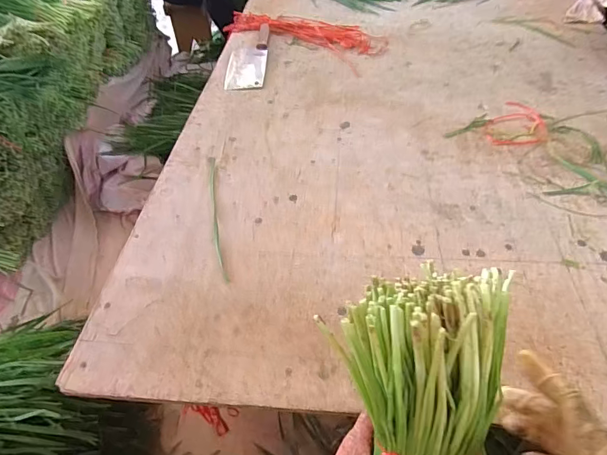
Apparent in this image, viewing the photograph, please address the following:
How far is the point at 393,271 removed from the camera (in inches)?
21.51

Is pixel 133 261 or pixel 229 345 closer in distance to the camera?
pixel 229 345

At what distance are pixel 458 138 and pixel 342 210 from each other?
273mm

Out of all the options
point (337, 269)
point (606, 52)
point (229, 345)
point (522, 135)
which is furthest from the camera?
point (606, 52)

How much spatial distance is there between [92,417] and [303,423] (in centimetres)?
36.5

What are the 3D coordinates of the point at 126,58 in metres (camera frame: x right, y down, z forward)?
(-0.602, -0.573, 1.401)

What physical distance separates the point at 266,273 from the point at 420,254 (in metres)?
0.211

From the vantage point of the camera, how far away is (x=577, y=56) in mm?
877

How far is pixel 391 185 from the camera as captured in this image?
26.18 inches

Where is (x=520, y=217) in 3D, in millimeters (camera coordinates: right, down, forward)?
(315, -15, 597)

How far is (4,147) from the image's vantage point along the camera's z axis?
98.7 cm

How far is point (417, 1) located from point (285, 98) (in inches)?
22.37

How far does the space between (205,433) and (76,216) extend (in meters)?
0.751

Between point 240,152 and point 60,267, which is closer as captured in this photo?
point 240,152

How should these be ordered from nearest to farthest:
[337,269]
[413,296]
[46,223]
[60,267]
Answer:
[413,296], [337,269], [60,267], [46,223]

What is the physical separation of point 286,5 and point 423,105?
0.610 metres

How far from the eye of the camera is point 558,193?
621mm

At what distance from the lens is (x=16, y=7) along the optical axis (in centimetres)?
114.0

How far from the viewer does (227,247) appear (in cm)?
59.3

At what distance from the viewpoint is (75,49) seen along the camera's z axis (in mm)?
1188

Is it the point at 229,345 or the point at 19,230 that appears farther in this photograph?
the point at 19,230

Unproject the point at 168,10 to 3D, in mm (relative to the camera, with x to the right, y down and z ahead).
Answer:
(-541, -871, 1652)

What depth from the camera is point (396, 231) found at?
595 mm
